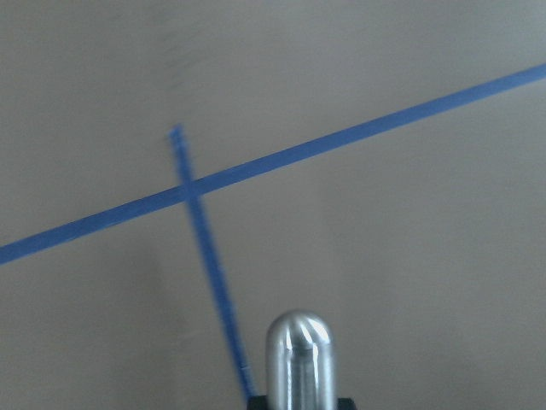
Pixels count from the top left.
Need depth of the point at 58,120 from the camera.
(A) 4.5 inches (B) 19.5 inches (C) 2.1 inches (D) 9.3 inches
(D)
If I'm looking through this camera, how far away is the point at 158,186?
(A) 45.7 inches (B) 16.0 inches (C) 27.1 inches (D) 9.5 inches
(D)
How far away from the viewer does the point at 40,137 sit?
(A) 9.3 inches (B) 2.4 inches (C) 4.7 inches
(A)
